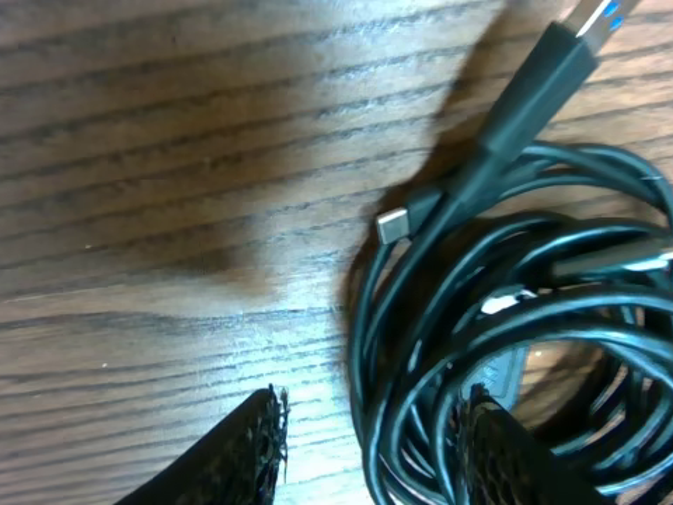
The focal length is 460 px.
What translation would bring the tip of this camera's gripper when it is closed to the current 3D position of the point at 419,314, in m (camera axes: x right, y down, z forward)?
(0.012, -0.019, 0.011)

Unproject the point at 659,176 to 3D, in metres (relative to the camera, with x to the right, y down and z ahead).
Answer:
(0.086, -0.020, 0.113)

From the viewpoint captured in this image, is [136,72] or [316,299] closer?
[136,72]

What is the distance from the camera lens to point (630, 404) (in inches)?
4.82

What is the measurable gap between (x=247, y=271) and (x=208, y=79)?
0.044 m

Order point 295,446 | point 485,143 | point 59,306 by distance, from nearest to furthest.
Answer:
1. point 485,143
2. point 59,306
3. point 295,446

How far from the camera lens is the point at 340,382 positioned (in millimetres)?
129

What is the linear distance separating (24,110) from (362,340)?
0.086m

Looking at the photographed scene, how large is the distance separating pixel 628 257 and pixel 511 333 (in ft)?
0.104

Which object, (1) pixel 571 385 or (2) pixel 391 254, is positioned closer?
(2) pixel 391 254

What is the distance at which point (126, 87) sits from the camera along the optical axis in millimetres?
94

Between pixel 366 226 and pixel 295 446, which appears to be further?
pixel 295 446

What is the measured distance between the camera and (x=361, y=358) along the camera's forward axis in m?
0.114

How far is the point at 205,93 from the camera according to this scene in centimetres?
9.7

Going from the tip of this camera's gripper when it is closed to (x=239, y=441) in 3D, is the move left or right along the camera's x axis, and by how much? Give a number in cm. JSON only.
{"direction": "left", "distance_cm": 2.3}

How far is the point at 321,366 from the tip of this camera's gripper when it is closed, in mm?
34

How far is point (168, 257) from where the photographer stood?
109mm

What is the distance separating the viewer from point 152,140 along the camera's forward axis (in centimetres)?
9.9

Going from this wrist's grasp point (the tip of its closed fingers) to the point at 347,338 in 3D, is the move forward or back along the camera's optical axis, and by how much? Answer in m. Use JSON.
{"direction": "forward", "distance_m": 0.029}

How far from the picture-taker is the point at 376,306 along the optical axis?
11.2 cm

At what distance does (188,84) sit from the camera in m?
0.096

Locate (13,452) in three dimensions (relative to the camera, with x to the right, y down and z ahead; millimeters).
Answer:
(-81, 50, 122)

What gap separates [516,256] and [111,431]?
0.113 metres

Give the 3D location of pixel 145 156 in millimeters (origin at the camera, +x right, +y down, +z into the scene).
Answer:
(-40, -20, 100)

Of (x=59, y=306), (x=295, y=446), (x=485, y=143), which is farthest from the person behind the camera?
(x=295, y=446)

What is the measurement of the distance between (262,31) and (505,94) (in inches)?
1.98

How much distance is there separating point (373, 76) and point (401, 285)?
0.156 feet
